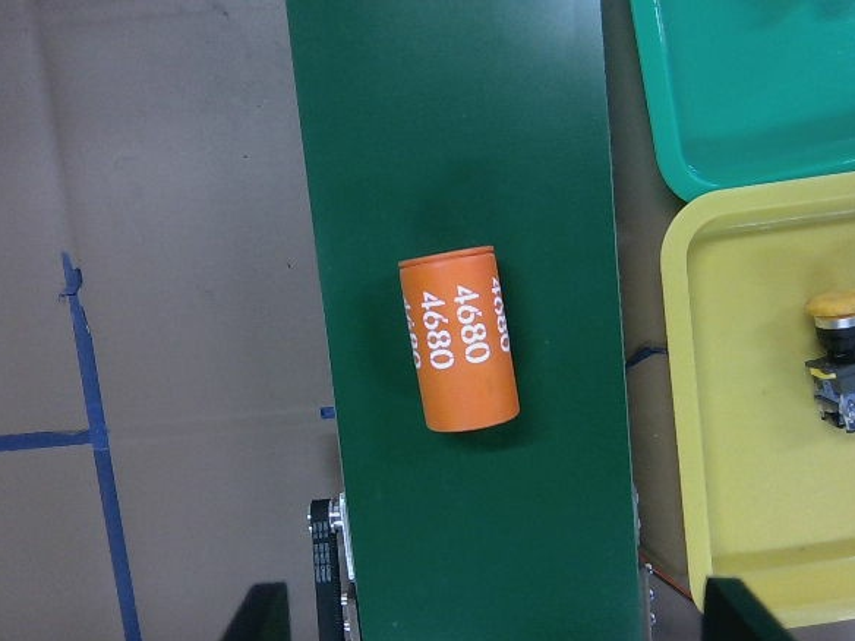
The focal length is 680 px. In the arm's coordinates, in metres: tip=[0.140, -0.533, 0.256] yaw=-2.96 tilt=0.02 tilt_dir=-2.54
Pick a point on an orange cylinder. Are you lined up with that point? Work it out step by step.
Orange cylinder: pixel (454, 300)
Where the gripper would land: (461, 435)
Gap right in the picture ≈ -0.004 m
Gap up in the picture ≈ 0.069 m
Picture right, in the arm's axes = (cos(yaw), sin(yaw)) = (cos(-2.96), sin(-2.96)) = (-0.984, -0.181)
Picture up, in the arm's axes = (-sin(yaw), cos(yaw)) = (0.181, -0.984)
Move = gap right · picture right + gap up · picture up = -0.004 · (-0.984, -0.181) + 0.069 · (0.181, -0.984) = (0.016, -0.067) m
New position = tip + move = (0.140, -0.533) + (0.016, -0.067) = (0.156, -0.600) m
Distance to move = √(0.016² + (-0.067)²) = 0.069 m
Lined up (within 0.02 m)? 0.069 ≥ 0.02, so no
